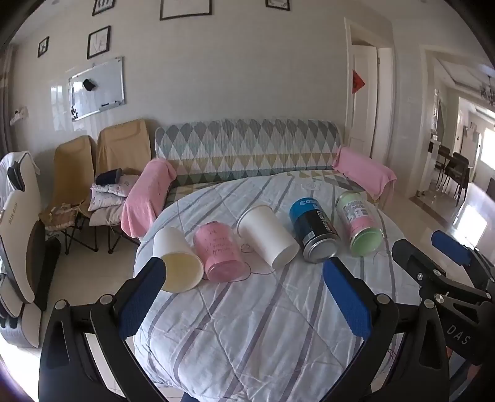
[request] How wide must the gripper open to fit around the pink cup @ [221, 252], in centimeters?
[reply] about 5.4 centimeters
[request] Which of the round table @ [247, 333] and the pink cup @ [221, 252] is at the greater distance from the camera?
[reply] the pink cup
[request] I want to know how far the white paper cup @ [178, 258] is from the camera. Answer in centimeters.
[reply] about 22.3 centimeters
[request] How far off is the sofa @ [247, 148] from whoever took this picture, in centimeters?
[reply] about 135.5 centimeters
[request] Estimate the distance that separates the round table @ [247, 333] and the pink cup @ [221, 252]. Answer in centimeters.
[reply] about 10.8 centimeters
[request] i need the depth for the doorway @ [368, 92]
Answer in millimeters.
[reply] about 1867 millimeters
